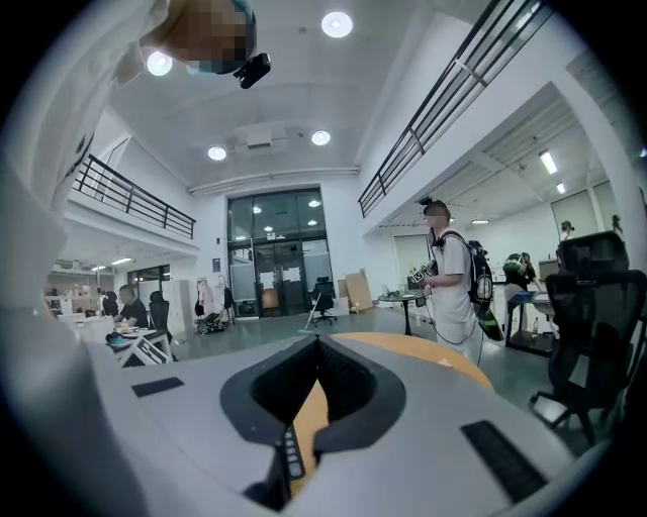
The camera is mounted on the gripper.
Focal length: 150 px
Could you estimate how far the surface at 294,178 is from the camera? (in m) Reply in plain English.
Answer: Relative to the camera, the surface at 294,178 sits at a depth of 4.79 meters.
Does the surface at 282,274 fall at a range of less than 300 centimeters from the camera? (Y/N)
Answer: N
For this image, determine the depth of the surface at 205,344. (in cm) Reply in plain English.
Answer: Seen from the camera, the surface at 205,344 lies at a depth of 236 centimeters.
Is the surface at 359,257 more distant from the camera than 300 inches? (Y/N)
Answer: N
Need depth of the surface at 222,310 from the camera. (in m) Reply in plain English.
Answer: In camera coordinates, the surface at 222,310 has a depth of 3.63 meters.
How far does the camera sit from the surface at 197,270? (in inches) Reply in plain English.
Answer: From the lens, the surface at 197,270 is about 158 inches away.
